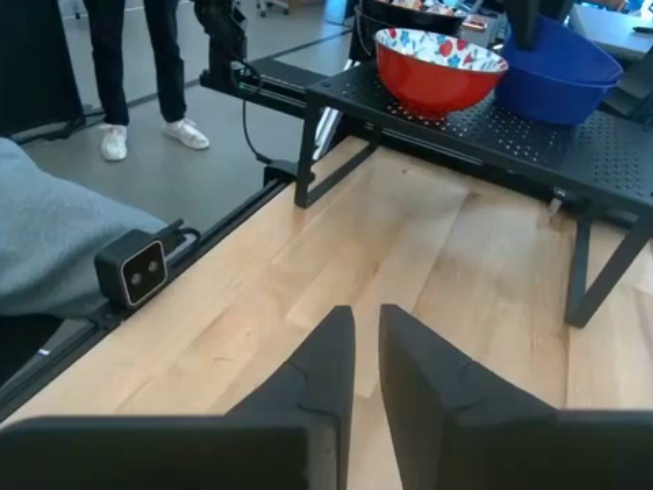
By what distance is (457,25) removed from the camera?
0.448 m

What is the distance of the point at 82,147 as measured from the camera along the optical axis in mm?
2198

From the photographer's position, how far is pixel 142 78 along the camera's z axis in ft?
9.780

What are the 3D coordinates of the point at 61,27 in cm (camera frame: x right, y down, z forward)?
(-126.3, -103.7, 211.0)

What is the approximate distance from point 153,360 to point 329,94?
0.278 meters

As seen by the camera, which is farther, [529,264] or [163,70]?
[163,70]

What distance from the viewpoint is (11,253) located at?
1.810ft

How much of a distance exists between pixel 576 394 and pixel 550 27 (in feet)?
1.119

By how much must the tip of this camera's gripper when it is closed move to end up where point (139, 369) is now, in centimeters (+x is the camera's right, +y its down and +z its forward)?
(-14.5, 7.0, 20.9)

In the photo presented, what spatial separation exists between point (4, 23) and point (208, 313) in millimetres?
2241

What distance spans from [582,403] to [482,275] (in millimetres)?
150

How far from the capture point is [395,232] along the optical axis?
1.635 ft

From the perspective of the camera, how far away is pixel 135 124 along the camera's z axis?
246.2 centimetres

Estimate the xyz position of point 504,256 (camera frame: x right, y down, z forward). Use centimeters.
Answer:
(19.5, 1.3, 48.9)

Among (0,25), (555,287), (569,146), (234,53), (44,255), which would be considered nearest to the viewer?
(569,146)

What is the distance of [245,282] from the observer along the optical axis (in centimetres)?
40.3

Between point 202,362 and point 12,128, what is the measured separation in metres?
2.350

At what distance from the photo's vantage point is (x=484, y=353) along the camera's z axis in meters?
0.375

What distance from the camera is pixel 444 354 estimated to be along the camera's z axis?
0.078 meters

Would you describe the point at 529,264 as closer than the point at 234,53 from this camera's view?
Yes

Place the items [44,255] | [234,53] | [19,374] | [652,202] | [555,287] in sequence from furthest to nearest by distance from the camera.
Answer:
[234,53], [44,255], [555,287], [652,202], [19,374]

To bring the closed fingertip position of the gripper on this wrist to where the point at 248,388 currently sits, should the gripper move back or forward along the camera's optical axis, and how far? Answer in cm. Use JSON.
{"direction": "forward", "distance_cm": 20.9}

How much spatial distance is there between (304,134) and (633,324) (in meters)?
0.376

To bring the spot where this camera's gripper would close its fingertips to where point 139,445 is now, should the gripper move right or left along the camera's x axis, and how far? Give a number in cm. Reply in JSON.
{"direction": "left", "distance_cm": 2.5}

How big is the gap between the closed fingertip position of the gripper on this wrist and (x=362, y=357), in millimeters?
256

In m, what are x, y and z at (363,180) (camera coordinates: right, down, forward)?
(0.049, -0.084, 0.582)
